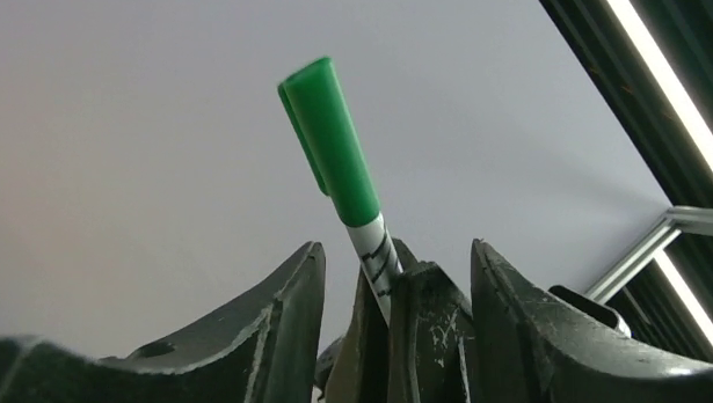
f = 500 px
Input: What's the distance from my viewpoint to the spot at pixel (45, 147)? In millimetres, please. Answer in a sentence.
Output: The spot at pixel (45, 147) is at a depth of 701 millimeters.
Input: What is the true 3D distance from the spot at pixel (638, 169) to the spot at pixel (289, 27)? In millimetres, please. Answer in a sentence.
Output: The distance of the spot at pixel (638, 169) from the spot at pixel (289, 27) is about 624 millimeters.
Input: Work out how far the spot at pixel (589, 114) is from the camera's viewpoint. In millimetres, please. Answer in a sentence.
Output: The distance between the lens and the spot at pixel (589, 114) is 806 millimeters.
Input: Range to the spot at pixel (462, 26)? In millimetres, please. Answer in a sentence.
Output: The spot at pixel (462, 26) lies at roughly 767 millimeters from the camera.
